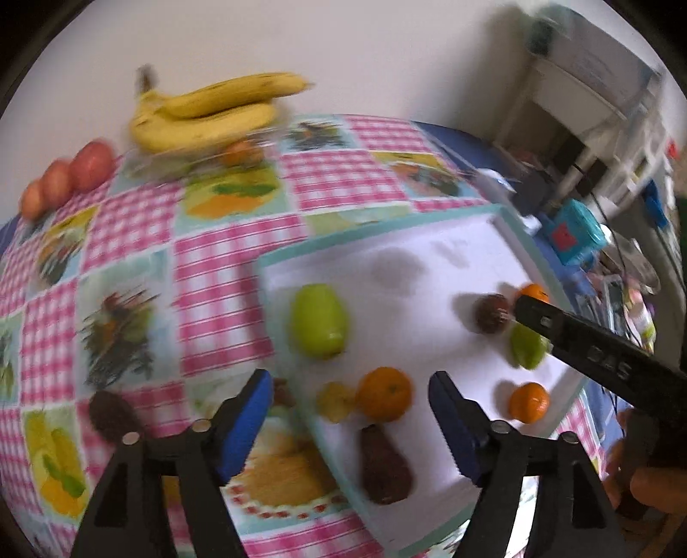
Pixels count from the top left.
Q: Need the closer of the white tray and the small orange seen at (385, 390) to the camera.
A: The small orange
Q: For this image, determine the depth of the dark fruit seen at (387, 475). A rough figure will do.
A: 5 inches
